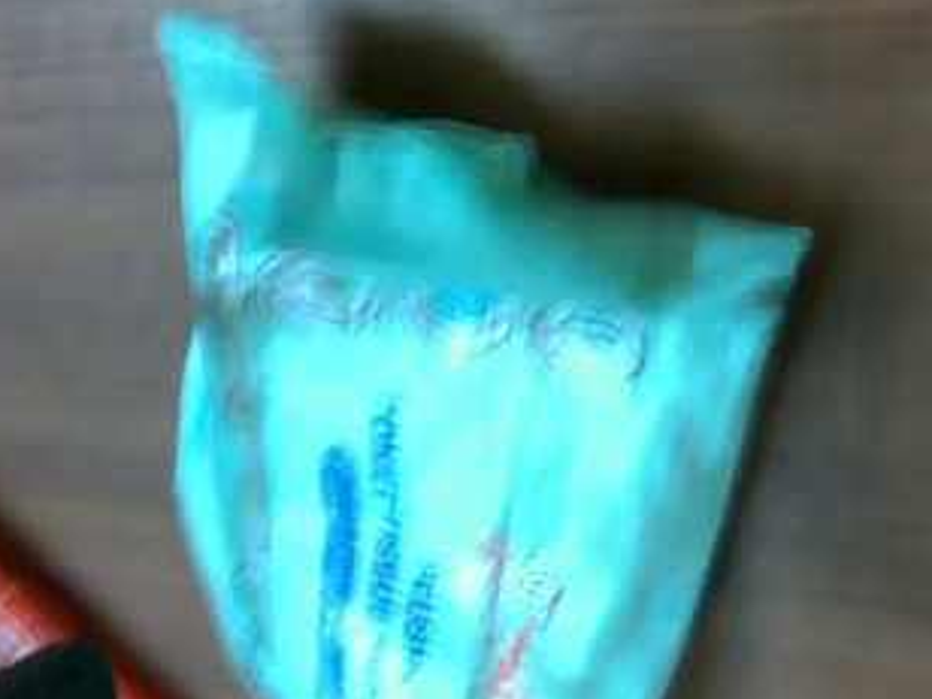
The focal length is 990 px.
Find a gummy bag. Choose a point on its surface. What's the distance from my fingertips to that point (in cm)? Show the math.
Where the fingertips would meet: at (585, 692), depth ≈ 9.5 cm
Gummy bag: at (479, 352), depth ≈ 10.7 cm
Forward = object depth - fingertip depth = 10.7 - 9.5 = 1.2 cm
Right of the fingertips ≈ -1.1 cm
Down from the fingertips ≈ -3.3 cm
Total distance = √(forward² + right² + down²) = √(1.2² + (-1.1)² + (-3.3)²) = 3.7 cm
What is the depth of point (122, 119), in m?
0.158
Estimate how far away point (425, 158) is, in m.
0.112
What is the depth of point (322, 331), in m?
0.114
